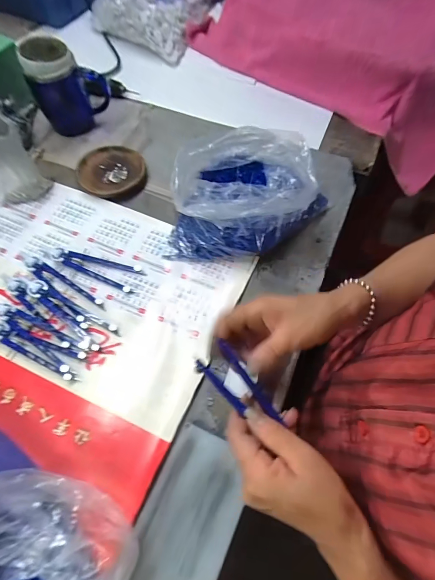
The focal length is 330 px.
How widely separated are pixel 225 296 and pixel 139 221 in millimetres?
193

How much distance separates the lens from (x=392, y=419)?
0.274 meters

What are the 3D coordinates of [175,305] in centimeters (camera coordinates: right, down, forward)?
(-5.9, 2.1, 46.2)

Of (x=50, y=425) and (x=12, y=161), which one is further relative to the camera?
(x=12, y=161)

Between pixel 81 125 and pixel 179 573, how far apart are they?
68.0 cm

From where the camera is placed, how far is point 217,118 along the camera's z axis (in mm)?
896

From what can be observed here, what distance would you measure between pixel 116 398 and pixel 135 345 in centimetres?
7.0

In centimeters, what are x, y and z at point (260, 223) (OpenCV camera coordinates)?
(5.7, -8.8, 44.3)

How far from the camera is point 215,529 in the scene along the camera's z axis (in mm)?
337

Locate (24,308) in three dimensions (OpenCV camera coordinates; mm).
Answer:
(-266, 25, 462)

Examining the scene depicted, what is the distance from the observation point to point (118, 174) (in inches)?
22.59

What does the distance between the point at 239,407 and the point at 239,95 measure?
0.728 metres

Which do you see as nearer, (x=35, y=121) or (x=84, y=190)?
(x=84, y=190)

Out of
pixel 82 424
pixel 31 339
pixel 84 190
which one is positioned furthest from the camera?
pixel 84 190

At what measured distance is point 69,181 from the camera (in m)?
0.571

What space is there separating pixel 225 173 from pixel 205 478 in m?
0.420

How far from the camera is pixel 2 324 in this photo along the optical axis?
44.3cm

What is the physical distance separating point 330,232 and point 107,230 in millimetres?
346

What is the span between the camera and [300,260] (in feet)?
1.603

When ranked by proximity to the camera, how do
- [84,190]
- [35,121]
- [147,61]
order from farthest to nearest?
[147,61]
[35,121]
[84,190]

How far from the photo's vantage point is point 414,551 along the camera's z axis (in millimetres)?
225

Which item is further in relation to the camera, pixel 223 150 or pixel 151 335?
pixel 223 150

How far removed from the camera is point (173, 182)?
47.9 centimetres
